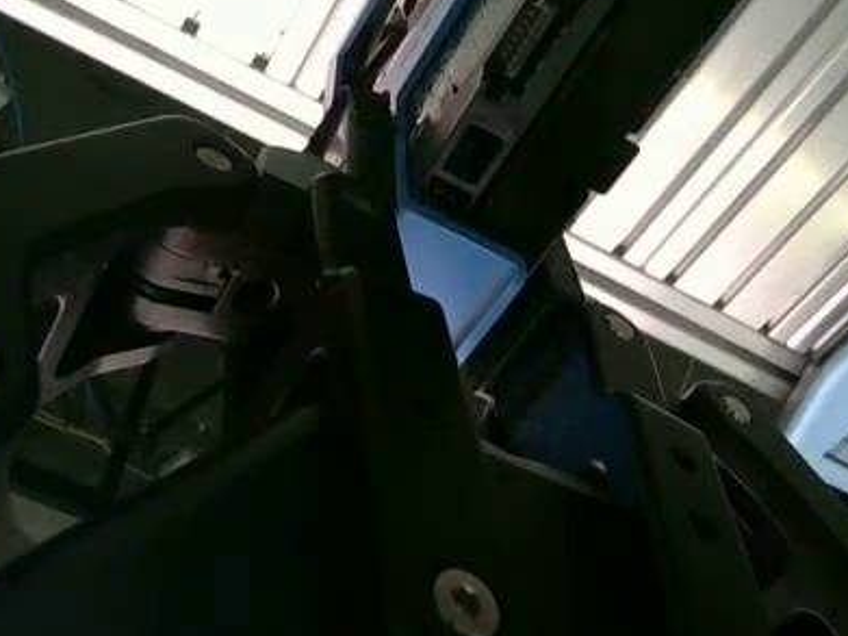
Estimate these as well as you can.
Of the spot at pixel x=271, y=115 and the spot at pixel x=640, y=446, the spot at pixel x=271, y=115 is lower.
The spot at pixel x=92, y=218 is 35.7 cm above the table.
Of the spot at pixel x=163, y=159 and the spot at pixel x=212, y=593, the spot at pixel x=212, y=593 is higher.
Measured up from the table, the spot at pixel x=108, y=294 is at 34.9 cm.
